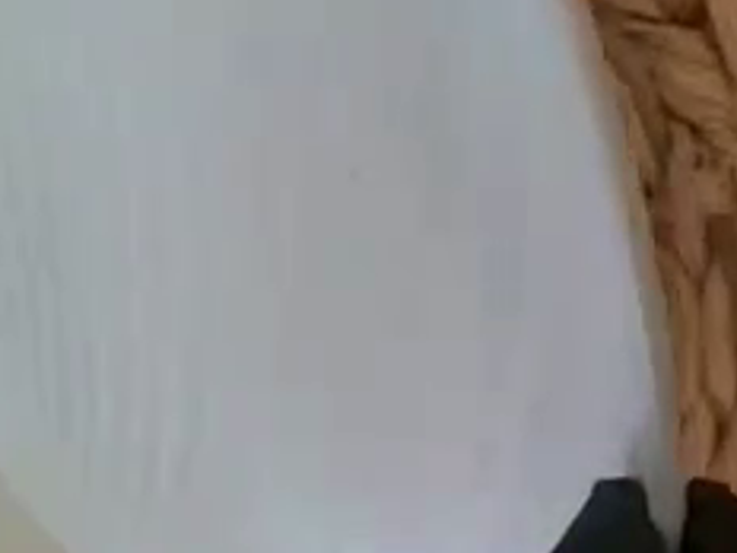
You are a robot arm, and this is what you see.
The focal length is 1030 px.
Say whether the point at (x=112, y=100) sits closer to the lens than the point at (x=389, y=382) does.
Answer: no
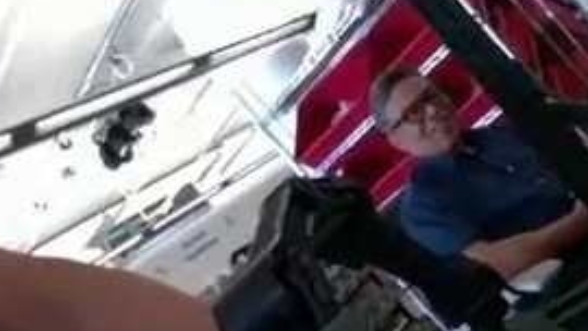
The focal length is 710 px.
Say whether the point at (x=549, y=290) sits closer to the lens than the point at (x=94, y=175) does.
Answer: yes
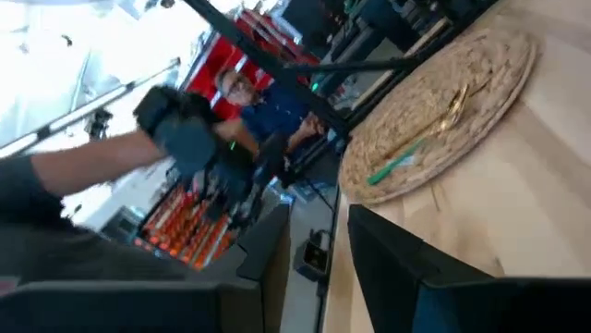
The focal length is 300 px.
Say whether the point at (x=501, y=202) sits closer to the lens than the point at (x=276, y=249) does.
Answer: no
